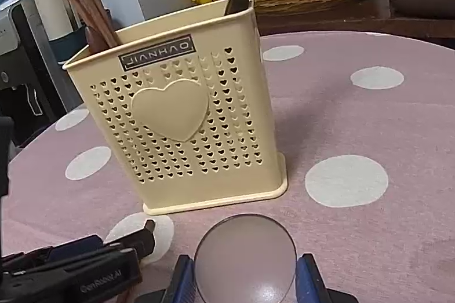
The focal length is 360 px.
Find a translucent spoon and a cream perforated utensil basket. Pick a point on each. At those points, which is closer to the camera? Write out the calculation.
Translucent spoon: pixel (246, 259), depth ≈ 12.6 cm
Cream perforated utensil basket: pixel (178, 99), depth ≈ 24.5 cm
Depths: 12.6 < 24.5
Closer: translucent spoon
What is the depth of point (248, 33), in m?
0.215
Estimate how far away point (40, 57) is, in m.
0.752
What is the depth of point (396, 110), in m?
0.361
